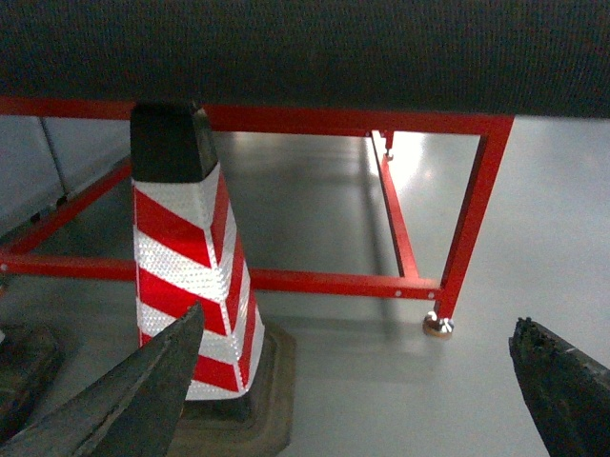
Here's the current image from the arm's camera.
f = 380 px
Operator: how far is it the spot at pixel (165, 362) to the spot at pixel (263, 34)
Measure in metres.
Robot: 0.109 metres
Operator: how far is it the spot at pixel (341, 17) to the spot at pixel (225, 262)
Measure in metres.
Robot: 0.540 metres
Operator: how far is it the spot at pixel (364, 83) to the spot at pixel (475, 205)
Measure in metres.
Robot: 0.734 metres
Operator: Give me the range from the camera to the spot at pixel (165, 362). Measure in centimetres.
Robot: 8.3 centimetres
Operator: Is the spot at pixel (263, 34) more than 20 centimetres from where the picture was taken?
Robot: no
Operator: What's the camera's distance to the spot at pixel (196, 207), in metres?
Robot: 0.552 metres
